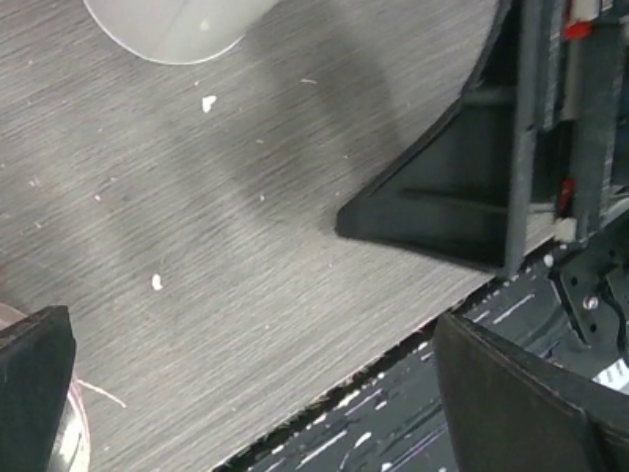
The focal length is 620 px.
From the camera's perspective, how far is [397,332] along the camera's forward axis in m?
0.410

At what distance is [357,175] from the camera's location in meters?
0.394

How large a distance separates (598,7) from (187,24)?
16.3 centimetres

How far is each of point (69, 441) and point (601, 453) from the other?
26.5cm

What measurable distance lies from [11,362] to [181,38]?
0.224m

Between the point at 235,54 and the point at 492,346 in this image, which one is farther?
the point at 235,54

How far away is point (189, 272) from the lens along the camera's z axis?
352mm

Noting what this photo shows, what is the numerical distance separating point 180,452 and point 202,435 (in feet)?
0.053

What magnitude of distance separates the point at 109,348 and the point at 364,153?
195 mm

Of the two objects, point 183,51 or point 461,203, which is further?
point 183,51

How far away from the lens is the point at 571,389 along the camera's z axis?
100 mm

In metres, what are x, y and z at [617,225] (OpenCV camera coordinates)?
(0.222, -0.007, 0.473)

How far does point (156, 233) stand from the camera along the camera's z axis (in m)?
0.344

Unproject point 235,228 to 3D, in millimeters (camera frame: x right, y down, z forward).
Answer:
(-47, -4, 363)

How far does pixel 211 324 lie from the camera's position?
358mm

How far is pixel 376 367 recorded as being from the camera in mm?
409

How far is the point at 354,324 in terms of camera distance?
39.7 centimetres

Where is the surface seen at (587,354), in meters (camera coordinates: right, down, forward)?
(0.201, 0.088, 0.471)

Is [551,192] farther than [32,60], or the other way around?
[32,60]

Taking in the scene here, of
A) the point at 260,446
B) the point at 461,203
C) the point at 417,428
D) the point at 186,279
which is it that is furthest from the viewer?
the point at 417,428

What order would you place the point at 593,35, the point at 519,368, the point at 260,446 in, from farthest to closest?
the point at 260,446
the point at 593,35
the point at 519,368

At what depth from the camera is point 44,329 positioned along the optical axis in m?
0.125
